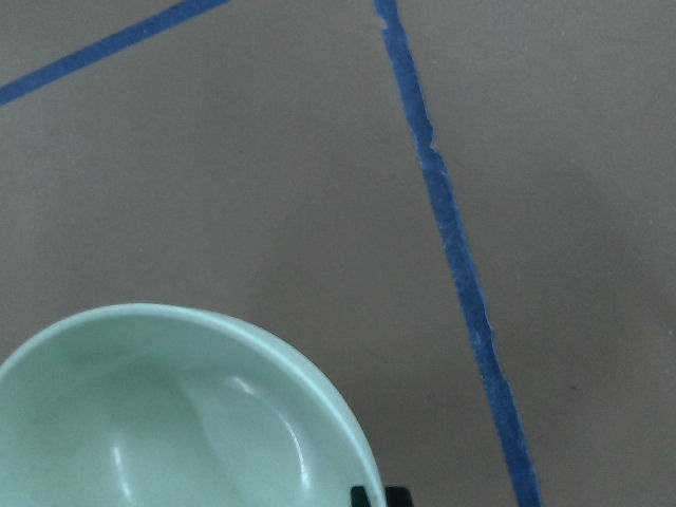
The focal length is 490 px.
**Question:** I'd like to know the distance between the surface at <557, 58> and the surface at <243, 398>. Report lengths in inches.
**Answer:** 7.3in

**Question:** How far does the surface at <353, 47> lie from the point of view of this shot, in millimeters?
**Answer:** 217mm

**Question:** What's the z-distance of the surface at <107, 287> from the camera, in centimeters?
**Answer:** 24.5cm

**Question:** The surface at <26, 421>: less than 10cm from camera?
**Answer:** no

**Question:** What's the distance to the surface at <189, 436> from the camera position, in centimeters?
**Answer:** 19.4cm

